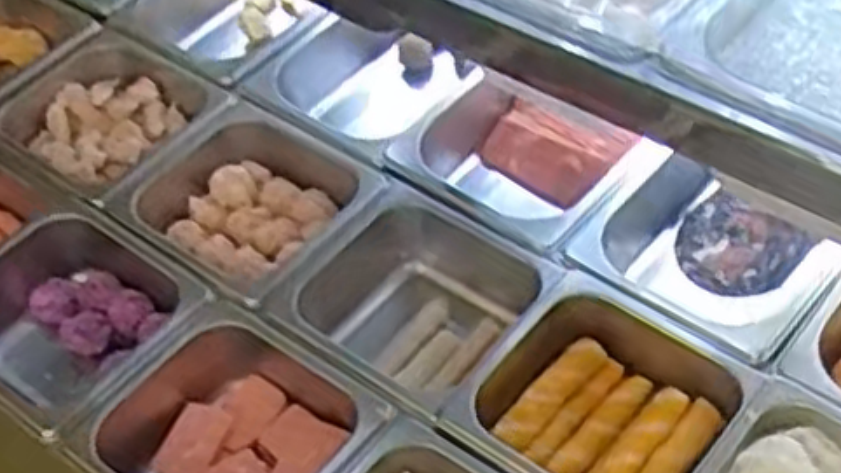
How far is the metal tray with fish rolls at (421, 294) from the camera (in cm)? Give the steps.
Endpoints: (264, 309), (559, 271)
Physical size ≈ 22.5 cm
Apparent size = √((559 - 264)² + (309 - 271)²) = 297 px
Focal length ≈ 1100 px
Depth = focal length × physical size / apparent size = 1100 × 22.5 / 297 = 83.3 cm
